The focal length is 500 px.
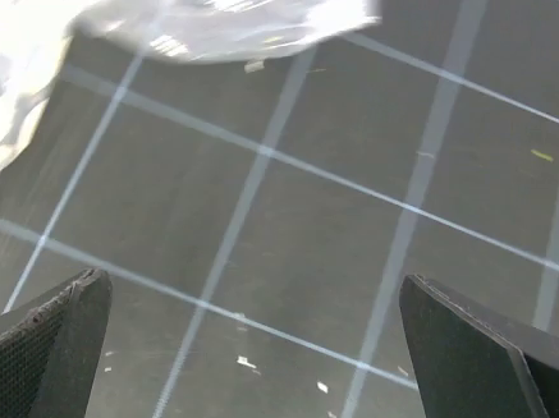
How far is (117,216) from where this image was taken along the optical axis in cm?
30.7

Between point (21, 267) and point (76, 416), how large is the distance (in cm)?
20.0

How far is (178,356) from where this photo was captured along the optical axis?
0.288 m

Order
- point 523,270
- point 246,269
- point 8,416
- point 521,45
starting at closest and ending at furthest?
point 8,416, point 246,269, point 523,270, point 521,45

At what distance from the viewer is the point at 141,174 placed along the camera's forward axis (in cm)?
31.7

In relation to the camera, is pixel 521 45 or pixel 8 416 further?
pixel 521 45

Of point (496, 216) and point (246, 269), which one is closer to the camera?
point (246, 269)

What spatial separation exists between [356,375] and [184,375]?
102 millimetres

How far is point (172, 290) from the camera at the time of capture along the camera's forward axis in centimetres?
29.9

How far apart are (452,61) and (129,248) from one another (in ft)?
0.865

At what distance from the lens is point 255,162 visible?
330 millimetres

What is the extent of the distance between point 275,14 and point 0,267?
24.0cm

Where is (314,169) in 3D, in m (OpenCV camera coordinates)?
(0.023, -0.026, 0.334)

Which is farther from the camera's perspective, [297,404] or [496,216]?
[496,216]

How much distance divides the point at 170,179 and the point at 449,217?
18.5 centimetres

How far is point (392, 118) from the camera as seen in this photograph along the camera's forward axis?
353 mm

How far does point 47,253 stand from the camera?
0.967ft

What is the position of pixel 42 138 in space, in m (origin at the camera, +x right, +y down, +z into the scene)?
(-0.150, -0.044, 0.315)

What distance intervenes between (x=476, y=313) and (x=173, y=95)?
272mm

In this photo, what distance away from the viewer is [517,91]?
0.374 m

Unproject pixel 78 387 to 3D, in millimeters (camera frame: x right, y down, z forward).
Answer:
(-50, 44, 121)

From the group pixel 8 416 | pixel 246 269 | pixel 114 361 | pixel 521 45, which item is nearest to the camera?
pixel 8 416

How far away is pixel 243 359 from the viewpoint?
293 millimetres
